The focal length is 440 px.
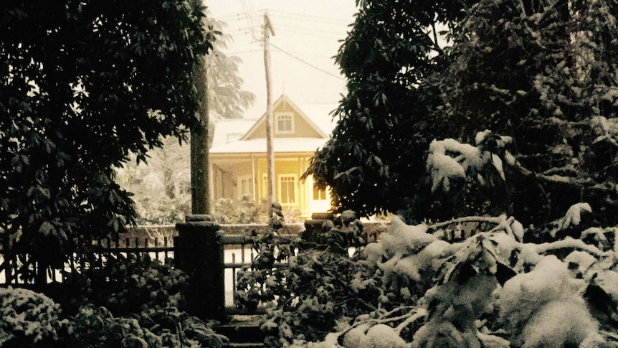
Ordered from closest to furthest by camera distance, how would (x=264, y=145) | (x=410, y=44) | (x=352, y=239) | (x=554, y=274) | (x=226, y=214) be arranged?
(x=554, y=274) < (x=352, y=239) < (x=410, y=44) < (x=226, y=214) < (x=264, y=145)

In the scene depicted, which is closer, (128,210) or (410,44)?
(128,210)

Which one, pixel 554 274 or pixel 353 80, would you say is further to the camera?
pixel 353 80

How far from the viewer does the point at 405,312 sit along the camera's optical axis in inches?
137

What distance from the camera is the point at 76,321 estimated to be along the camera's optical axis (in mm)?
4898

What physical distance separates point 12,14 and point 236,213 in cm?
1454

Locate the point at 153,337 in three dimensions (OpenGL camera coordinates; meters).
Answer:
(-1.68, -1.76, -4.70)

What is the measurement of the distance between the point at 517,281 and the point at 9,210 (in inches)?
234

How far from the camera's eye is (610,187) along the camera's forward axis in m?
4.36

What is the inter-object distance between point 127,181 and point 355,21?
17.4 metres

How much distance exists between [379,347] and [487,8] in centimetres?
490

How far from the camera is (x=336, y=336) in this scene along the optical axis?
201 centimetres

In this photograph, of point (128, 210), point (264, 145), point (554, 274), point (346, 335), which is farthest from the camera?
point (264, 145)

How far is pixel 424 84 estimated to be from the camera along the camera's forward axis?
806 cm

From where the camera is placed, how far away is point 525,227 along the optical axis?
17.2ft

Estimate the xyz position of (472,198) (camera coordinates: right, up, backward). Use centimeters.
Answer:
(227, -34, -603)

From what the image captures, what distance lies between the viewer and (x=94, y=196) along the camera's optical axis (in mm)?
5773

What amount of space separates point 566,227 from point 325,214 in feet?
15.1

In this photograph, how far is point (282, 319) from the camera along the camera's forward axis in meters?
3.94

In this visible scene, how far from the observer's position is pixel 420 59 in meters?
8.65

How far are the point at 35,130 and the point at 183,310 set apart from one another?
2.90 m

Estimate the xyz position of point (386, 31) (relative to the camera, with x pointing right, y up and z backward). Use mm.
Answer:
(1509, 2780, -8531)
